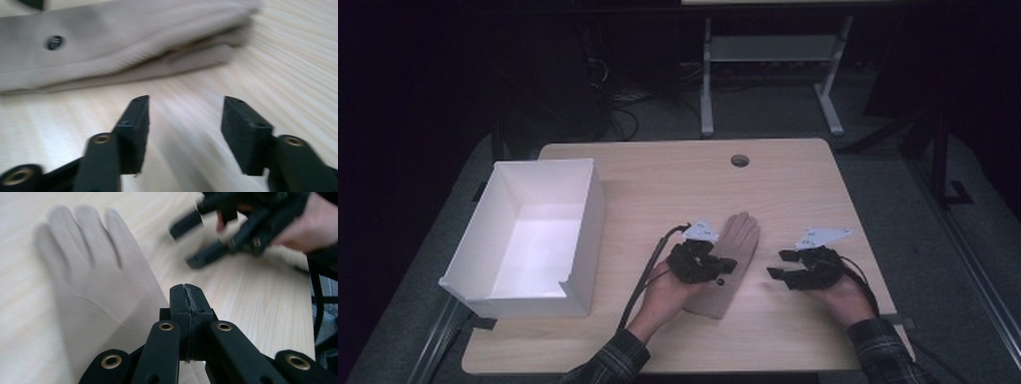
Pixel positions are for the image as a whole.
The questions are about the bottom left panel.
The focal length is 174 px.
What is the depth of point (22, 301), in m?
0.151
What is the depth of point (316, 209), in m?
0.181
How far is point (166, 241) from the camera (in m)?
0.246
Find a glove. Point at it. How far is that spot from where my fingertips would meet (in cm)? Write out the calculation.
Where the fingertips would meet: pixel (183, 299), depth ≈ 11.4 cm
Glove: pixel (92, 288), depth ≈ 17.6 cm
Ahead = object depth − fingertip depth = 17.6 − 11.4 = 6.2 cm
Right of the fingertips ≈ -8.8 cm
Down from the fingertips ≈ -0.7 cm
Straight-line distance = √(ahead² + right² + down²) = √(6.2² + (-8.8)² + (-0.7)²) = 10.8 cm
